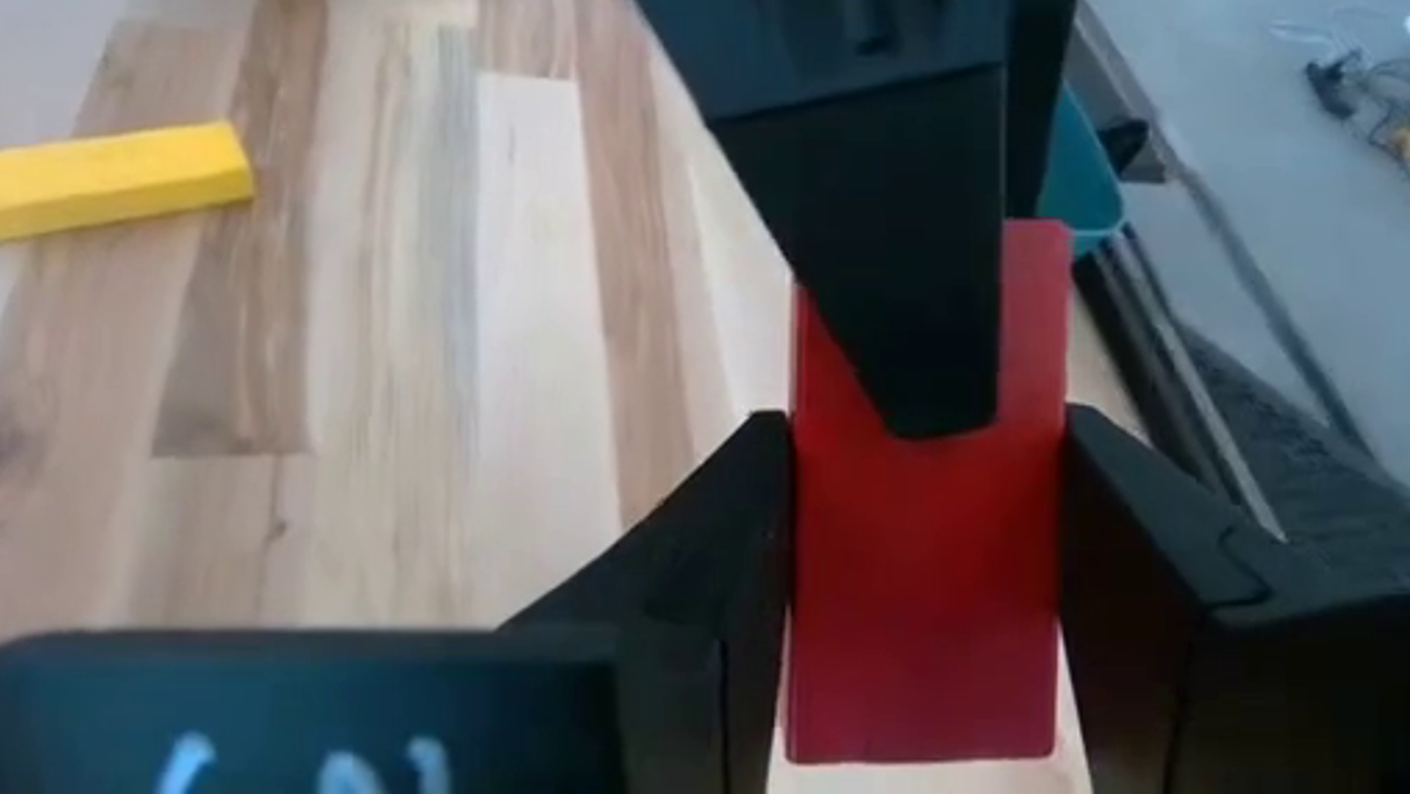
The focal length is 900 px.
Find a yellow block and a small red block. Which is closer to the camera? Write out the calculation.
Yellow block: pixel (90, 181), depth ~ 28.3 cm
Small red block: pixel (922, 589), depth ~ 9.7 cm
Compare the depths: 9.7 < 28.3
Closer to the camera: small red block
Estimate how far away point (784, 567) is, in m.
0.094
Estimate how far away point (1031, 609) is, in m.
0.089
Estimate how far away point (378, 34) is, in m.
0.389
